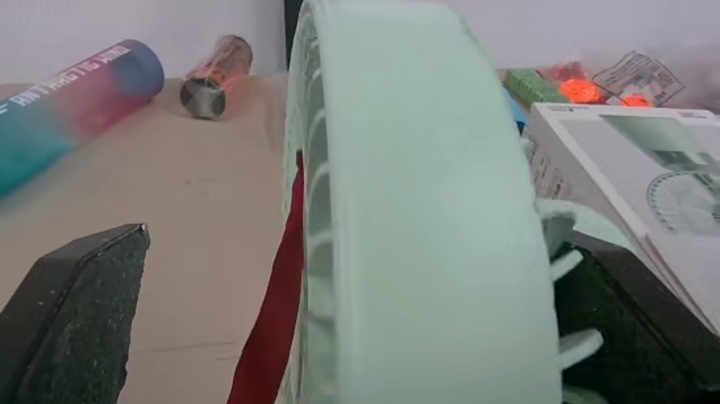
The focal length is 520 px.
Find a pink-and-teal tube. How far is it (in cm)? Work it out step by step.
Pixel: (36, 115)
Opposite edges: (27, 89), (60, 156)
Size in the image = sqrt((60 - 27)^2 + (156 - 89)^2) = 75 px
Physical size ≈ 6.2 cm
Depth = focal length * physical size / size in the image = 520 * 6.2 / 75 = 43.0 cm
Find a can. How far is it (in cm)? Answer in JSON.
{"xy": [215, 79], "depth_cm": 50.4}
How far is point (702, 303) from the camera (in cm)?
23.6
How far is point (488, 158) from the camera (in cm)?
6.4
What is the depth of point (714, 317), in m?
0.23
